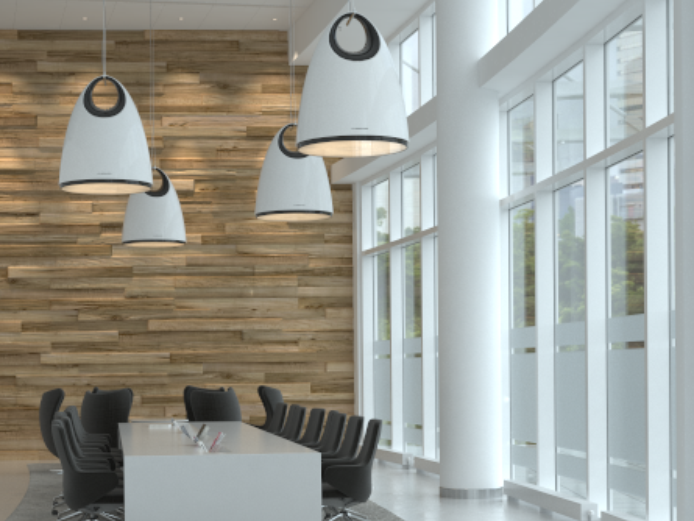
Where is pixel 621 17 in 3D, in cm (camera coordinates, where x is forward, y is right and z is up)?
(1169, 222, 196)

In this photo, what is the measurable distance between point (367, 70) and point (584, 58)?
2796 mm

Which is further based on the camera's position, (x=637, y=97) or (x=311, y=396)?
(x=311, y=396)

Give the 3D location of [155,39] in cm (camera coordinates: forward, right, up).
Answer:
(2186, -301, 344)

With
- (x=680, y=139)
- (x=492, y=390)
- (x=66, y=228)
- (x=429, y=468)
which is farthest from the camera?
(x=66, y=228)

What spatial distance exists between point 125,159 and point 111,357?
30.3ft

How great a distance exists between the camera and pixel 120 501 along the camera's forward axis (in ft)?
34.1

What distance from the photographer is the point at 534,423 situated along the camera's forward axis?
574 inches

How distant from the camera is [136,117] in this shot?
12.9 m

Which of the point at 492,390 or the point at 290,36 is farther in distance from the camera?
the point at 290,36

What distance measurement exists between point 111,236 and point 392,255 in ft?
14.8

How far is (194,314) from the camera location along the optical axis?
21601 mm

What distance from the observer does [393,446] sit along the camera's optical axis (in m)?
20.0

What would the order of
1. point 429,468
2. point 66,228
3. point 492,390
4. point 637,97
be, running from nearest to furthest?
point 637,97
point 492,390
point 429,468
point 66,228

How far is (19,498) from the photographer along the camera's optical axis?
14714 mm

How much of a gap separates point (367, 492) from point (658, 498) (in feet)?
7.33

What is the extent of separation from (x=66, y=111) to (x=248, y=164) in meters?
2.96

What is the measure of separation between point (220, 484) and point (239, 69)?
12.6 metres

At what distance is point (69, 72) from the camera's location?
71.1ft

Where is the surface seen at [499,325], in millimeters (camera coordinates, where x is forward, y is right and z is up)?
(14819, 1611, -695)

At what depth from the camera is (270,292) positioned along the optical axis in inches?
859

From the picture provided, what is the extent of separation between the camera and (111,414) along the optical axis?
17094 mm

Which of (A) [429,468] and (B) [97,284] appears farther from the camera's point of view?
(B) [97,284]
